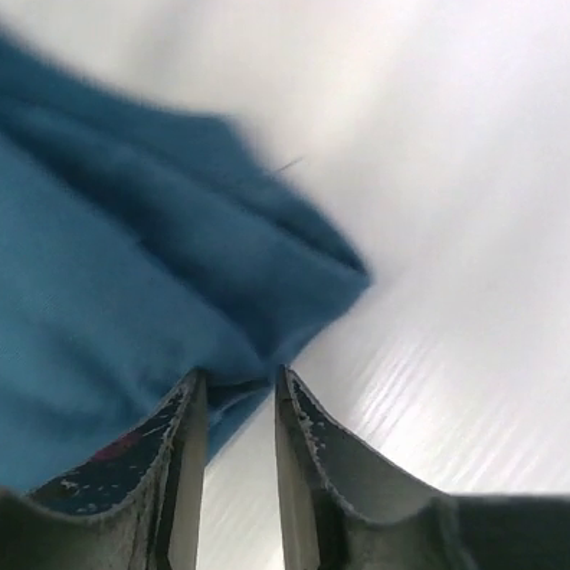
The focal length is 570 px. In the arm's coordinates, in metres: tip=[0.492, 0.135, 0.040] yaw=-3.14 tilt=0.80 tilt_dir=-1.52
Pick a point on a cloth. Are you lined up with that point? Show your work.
Cloth: at (28, 243)
Going straight down, the gripper lands at: (242, 379)
Error right in the picture ≈ -0.059 m
Error up in the picture ≈ 0.036 m
Picture right, in the arm's axes = (cos(yaw), sin(yaw)) = (cos(-3.14), sin(-3.14)) = (-1.000, -0.002)
Picture up, in the arm's axes = (-sin(yaw), cos(yaw)) = (0.002, -1.000)
Move = error right * picture right + error up * picture up = -0.059 * (-1.000, -0.002) + 0.036 * (0.002, -1.000) = (0.059, -0.036) m
Goal = tip + move = (0.492, 0.135) + (0.059, -0.036) = (0.551, 0.099) m
Length of the move = sqrt(0.059^2 + (-0.036)^2) = 0.069 m
Lined up (within 0.02 m)? 0.069 >= 0.02, so no
